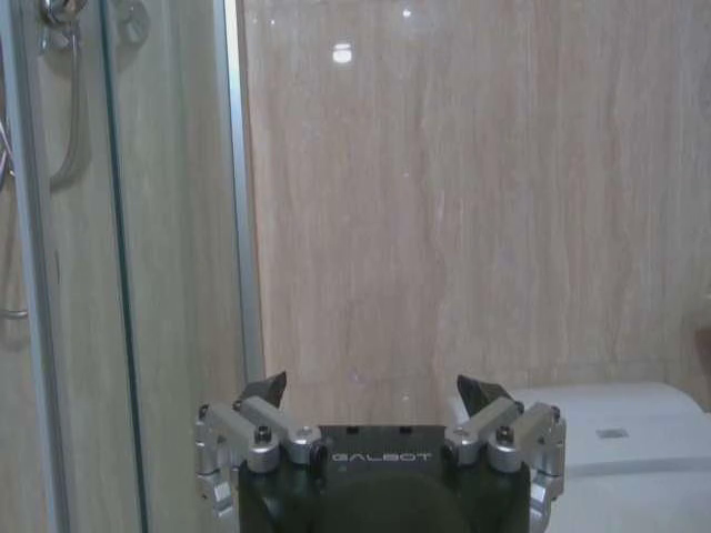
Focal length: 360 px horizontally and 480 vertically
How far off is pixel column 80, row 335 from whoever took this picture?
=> 75.9 centimetres
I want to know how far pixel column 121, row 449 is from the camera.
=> 75.9 centimetres
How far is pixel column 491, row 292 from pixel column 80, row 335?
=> 88.0 centimetres
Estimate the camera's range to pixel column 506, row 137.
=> 74.0 centimetres
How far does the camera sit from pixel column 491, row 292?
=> 76.3 centimetres
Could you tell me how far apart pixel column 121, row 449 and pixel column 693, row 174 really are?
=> 128.5 centimetres
